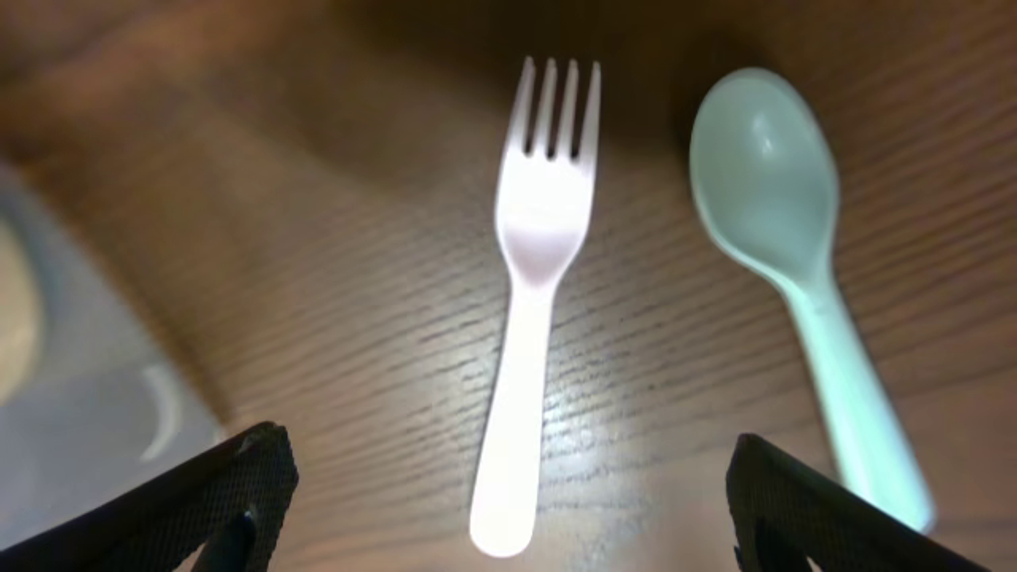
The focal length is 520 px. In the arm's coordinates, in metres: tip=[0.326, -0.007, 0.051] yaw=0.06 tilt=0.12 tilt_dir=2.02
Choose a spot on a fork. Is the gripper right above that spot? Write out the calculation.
Fork: pixel (545, 181)
Spot straight below the gripper: (514, 333)
Gap right in the image ≈ 0.008 m
Gap up in the image ≈ 0.046 m
Image right, in the arm's axes = (cos(yaw), sin(yaw)) = (cos(0.06), sin(0.06)) = (0.998, 0.060)
Image up, in the arm's axes = (-sin(yaw), cos(yaw)) = (-0.060, 0.998)
Move = gap right · image right + gap up · image up = 0.008 · (0.998, 0.060) + 0.046 · (-0.060, 0.998) = (0.005, 0.046) m
Target = tip + move = (0.326, -0.007) + (0.005, 0.046) = (0.331, 0.039) m
Length of the move = √(0.005² + 0.046²) = 0.046 m
Lined up (within 0.02 m)? 0.046 ≥ 0.02, so no
